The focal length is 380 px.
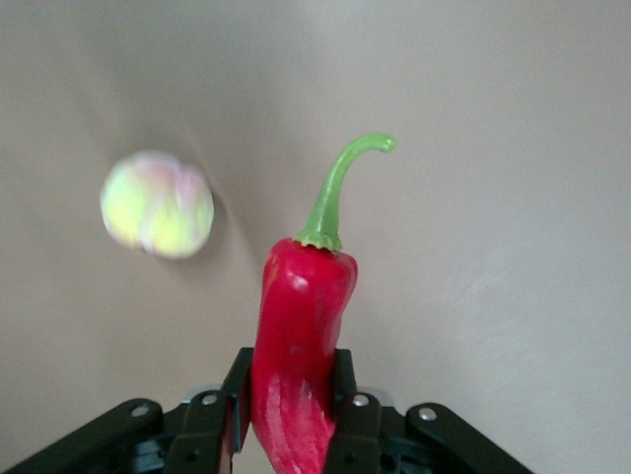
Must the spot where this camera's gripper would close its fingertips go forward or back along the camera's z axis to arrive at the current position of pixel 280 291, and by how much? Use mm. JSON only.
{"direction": "back", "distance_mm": 34}

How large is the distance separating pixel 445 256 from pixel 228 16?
244mm

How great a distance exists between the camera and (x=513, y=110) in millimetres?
269

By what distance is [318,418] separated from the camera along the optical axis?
0.13 metres

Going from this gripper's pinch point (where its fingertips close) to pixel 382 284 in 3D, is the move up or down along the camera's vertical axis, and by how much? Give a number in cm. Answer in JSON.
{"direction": "up", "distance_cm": 2.7}

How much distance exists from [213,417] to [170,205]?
0.18 metres

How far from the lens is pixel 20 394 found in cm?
38.3

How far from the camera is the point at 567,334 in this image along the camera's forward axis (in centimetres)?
29.6

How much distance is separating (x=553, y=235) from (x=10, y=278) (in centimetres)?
47.2

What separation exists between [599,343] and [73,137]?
45.7 cm

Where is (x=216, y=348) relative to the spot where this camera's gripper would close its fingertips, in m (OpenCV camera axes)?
(-0.081, 0.033, 0.177)

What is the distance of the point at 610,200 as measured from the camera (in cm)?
27.2

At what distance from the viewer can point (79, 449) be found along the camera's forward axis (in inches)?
3.65

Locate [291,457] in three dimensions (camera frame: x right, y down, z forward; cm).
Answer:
(-0.9, 7.5, 13.2)

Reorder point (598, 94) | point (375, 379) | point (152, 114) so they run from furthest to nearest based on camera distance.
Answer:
point (375, 379) → point (152, 114) → point (598, 94)

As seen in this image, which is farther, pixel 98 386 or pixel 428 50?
pixel 98 386

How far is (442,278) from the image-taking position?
300 mm

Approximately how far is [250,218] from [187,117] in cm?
9.4

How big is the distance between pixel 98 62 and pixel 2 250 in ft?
0.65

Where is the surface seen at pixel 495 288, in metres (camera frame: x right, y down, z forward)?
(0.138, 0.037, 0.296)

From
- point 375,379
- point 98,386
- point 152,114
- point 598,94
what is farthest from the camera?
point 98,386

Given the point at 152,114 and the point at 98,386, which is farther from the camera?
the point at 98,386

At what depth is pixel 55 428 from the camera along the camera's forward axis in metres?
0.39

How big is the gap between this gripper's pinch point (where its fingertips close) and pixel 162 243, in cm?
14.9

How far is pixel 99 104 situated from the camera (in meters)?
0.31

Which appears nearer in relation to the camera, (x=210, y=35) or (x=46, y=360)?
(x=210, y=35)

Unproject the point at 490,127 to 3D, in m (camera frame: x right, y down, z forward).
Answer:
(0.124, -0.082, 0.274)
